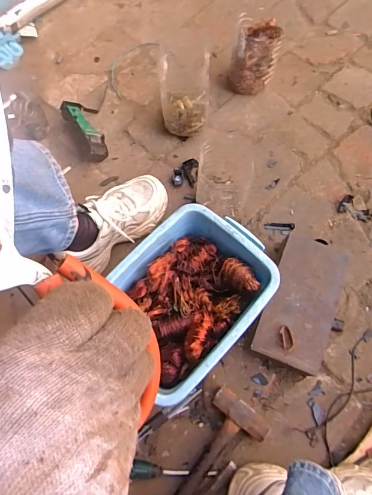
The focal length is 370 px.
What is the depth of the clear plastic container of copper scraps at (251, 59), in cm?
78.9
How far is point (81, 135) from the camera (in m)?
0.766
